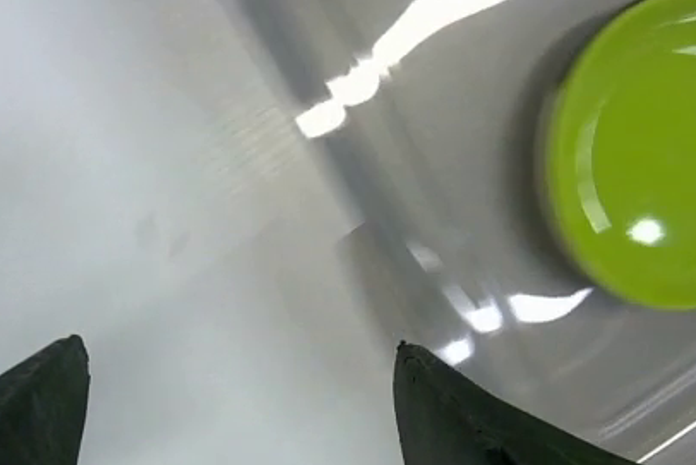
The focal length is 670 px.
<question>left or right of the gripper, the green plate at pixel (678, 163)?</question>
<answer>Easy: right.</answer>
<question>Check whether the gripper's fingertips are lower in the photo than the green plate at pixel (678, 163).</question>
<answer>Yes.</answer>
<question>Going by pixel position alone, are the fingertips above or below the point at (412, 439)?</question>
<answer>The fingertips appear above the point at (412, 439) in the picture.</answer>
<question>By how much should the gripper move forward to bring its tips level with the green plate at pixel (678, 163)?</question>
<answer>About 7 inches along the axis.</answer>
